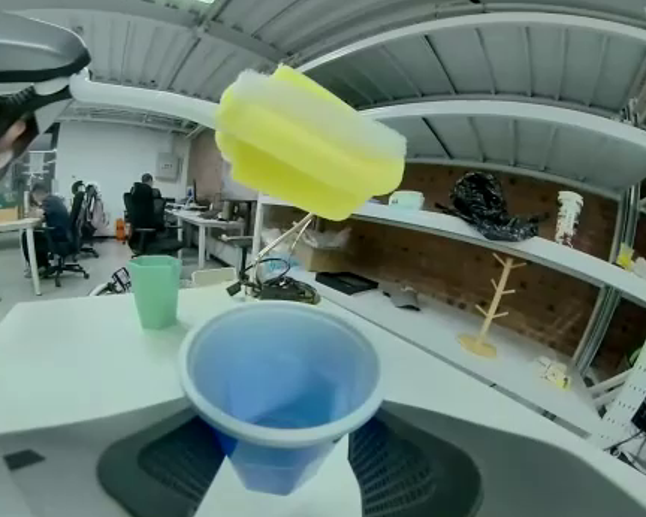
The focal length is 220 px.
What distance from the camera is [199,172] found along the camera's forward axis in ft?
13.993

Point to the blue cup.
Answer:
(281, 399)

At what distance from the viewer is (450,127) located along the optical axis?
91.8 centimetres

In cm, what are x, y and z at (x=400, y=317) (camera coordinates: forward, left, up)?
(93.0, -33.2, -24.4)

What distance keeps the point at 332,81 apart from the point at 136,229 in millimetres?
2372

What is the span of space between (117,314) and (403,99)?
6.240ft

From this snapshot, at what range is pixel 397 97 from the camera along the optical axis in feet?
4.743

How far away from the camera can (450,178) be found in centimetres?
131.7

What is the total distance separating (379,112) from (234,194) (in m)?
1.774

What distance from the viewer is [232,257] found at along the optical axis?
10.150ft

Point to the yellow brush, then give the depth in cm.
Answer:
[307, 144], 9.1 cm

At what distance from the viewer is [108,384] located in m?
0.138

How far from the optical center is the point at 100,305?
263mm

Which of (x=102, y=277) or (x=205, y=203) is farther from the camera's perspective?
(x=205, y=203)

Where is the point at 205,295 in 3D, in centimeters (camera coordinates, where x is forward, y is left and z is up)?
(40.3, 23.0, -6.9)

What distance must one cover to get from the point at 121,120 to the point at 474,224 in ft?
19.568

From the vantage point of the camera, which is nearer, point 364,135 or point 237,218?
point 364,135

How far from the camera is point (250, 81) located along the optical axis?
0.081m

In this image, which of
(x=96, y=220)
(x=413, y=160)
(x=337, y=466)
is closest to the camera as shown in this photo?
(x=337, y=466)
